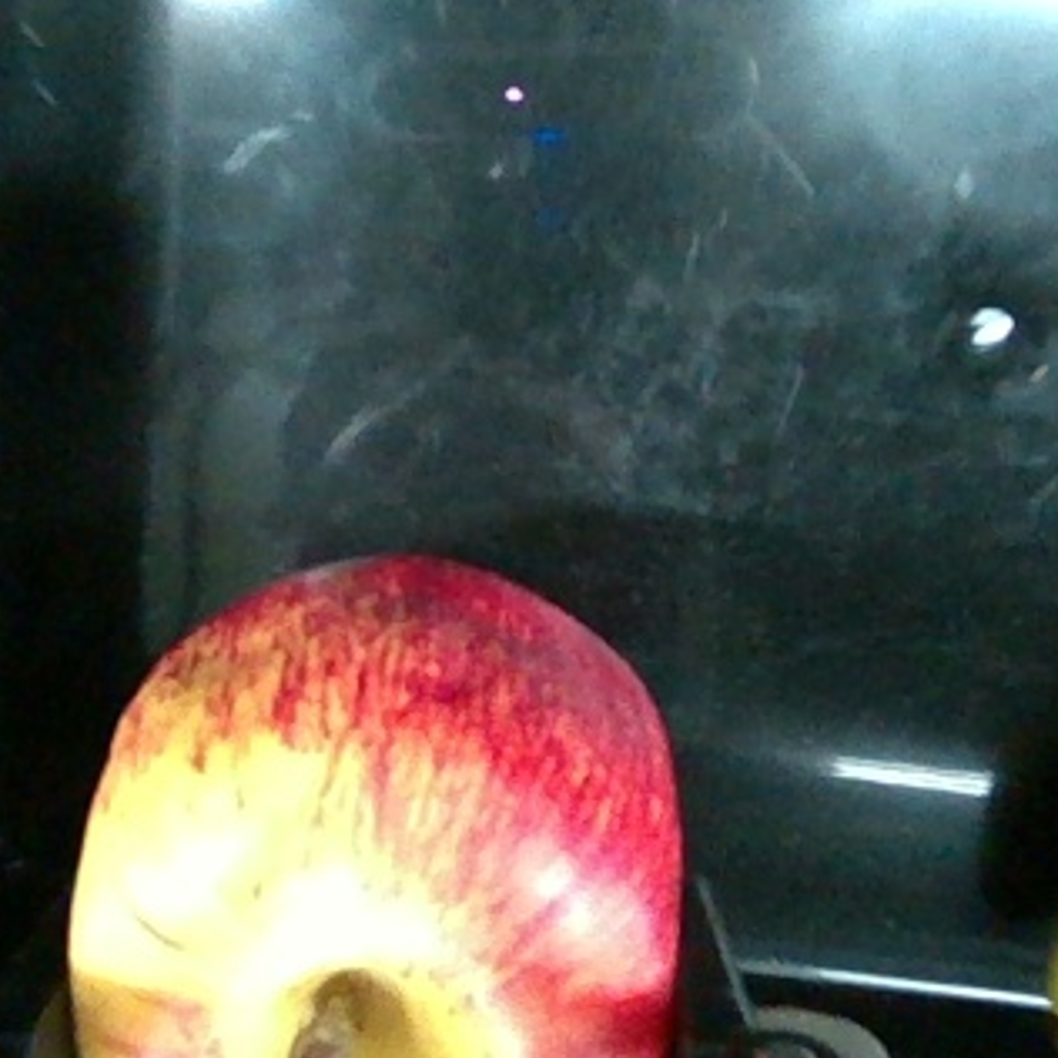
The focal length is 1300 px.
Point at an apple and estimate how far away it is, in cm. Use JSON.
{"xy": [380, 885], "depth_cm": 12.1}
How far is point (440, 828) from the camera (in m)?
0.122
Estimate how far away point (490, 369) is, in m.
0.196
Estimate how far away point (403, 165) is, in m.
0.189
